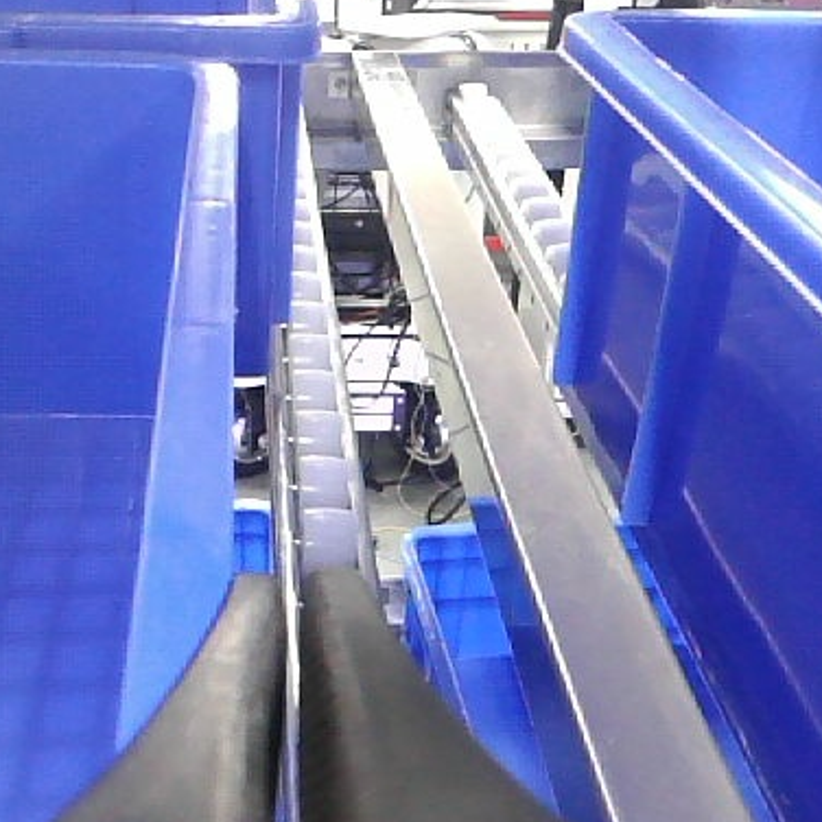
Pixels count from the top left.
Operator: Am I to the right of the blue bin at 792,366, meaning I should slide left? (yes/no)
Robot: no
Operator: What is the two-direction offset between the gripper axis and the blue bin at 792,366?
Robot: right by 14.1cm, then down by 3.7cm
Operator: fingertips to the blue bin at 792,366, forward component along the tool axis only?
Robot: 17.9cm
